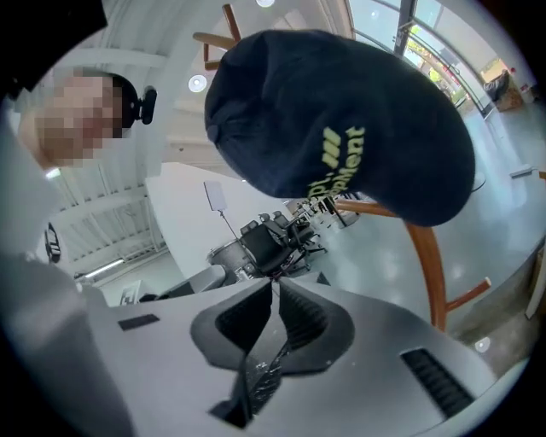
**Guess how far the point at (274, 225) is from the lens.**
2.29 m

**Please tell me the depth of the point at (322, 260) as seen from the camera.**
1.91 m

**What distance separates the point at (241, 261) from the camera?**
1.97 m

